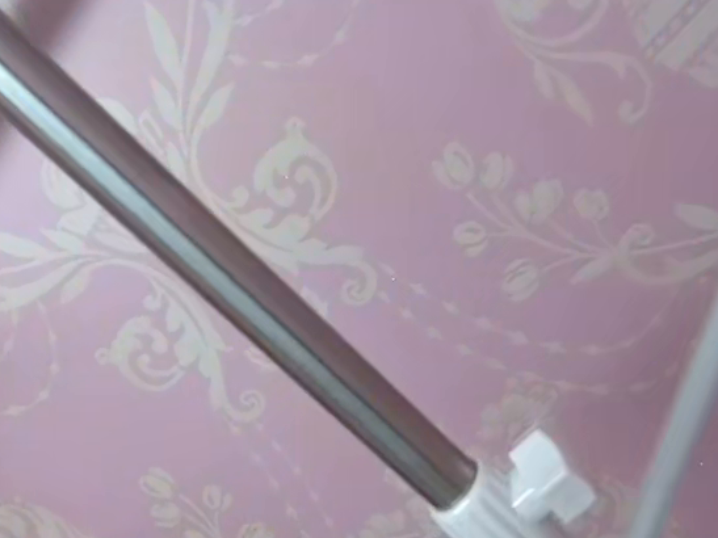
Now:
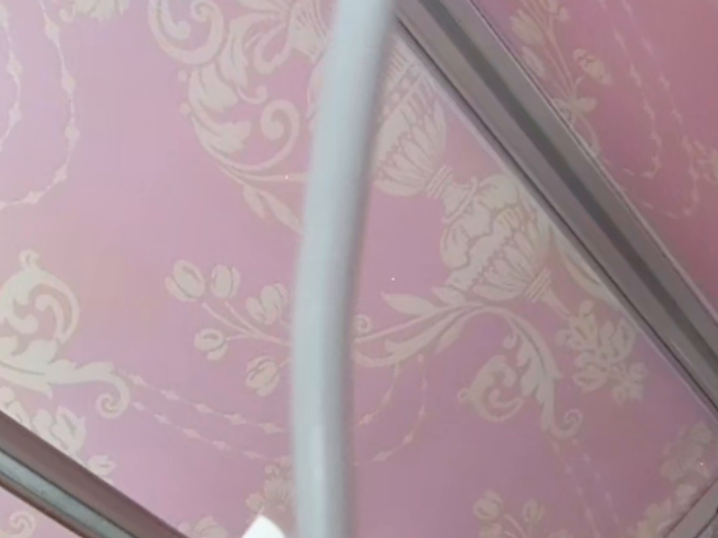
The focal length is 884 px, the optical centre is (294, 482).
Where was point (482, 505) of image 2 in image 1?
out of view
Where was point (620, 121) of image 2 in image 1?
out of view
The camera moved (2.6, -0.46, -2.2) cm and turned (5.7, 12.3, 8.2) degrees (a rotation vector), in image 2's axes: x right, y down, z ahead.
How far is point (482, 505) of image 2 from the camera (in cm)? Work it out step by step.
In image 1: out of view, so can't triangulate
Estimated depth ≈ 65.2 cm
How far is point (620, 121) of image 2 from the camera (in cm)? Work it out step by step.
In image 1: out of view, so can't triangulate
Estimated depth ≈ 47.0 cm
